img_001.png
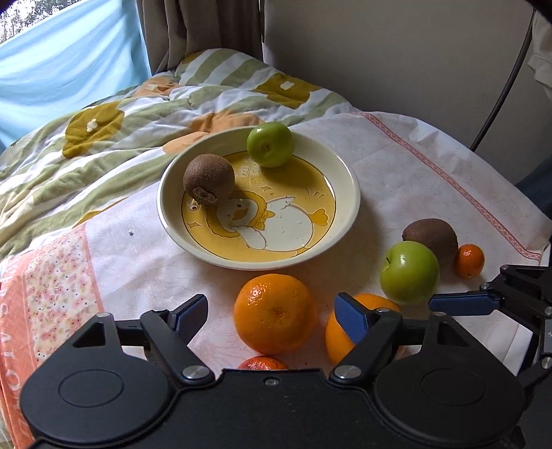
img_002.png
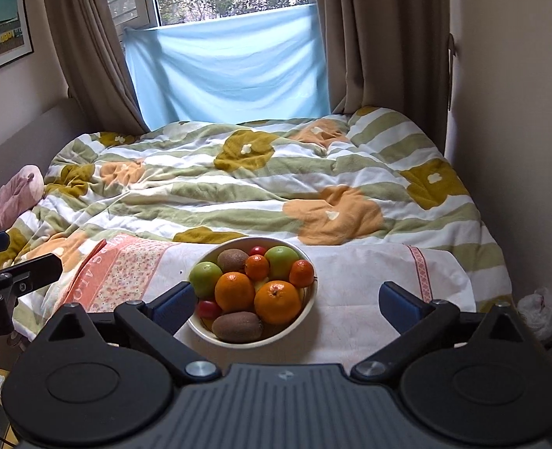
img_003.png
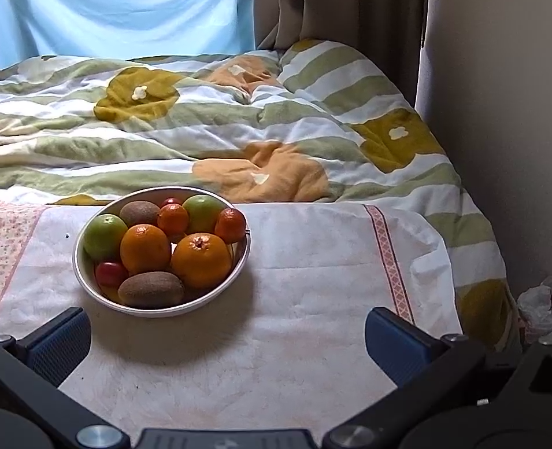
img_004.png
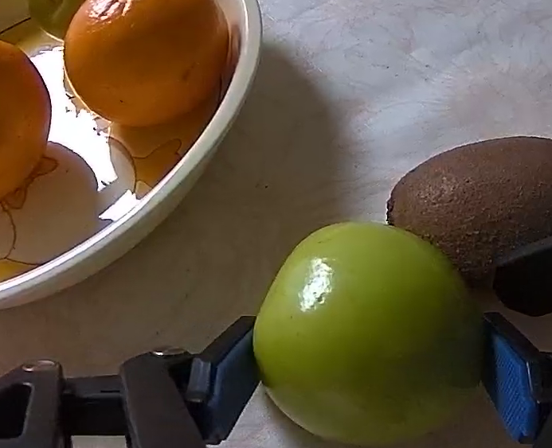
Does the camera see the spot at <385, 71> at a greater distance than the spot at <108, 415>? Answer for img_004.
yes

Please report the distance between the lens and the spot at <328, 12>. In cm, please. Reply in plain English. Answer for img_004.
Close to 26.2 cm.

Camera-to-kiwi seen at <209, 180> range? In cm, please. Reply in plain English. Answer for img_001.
Depth: 23.4 cm.

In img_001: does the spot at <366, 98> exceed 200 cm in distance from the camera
no

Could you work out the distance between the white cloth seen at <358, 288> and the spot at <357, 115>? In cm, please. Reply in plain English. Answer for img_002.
Around 102.8 cm.

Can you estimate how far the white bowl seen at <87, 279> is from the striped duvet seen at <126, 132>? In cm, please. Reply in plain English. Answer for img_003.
I get 70.5 cm.

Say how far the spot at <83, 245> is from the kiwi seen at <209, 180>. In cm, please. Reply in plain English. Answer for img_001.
Best guess: 17.1 cm.

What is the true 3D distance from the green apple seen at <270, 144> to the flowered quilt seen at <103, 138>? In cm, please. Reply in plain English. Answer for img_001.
Best guess: 67.5 cm.

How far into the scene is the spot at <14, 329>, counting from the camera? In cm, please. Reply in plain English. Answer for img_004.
Depth: 19.2 cm.

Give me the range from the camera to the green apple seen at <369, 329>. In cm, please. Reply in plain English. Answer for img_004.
12.0 cm or so.

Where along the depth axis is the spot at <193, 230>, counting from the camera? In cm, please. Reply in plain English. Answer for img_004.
I'd say 20.4 cm.

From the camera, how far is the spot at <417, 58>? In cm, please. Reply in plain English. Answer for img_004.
About 23.7 cm.

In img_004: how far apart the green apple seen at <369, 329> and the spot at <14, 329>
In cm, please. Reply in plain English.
Close to 13.3 cm.

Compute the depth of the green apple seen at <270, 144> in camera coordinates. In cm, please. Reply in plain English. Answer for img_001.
Looks like 26.7 cm.

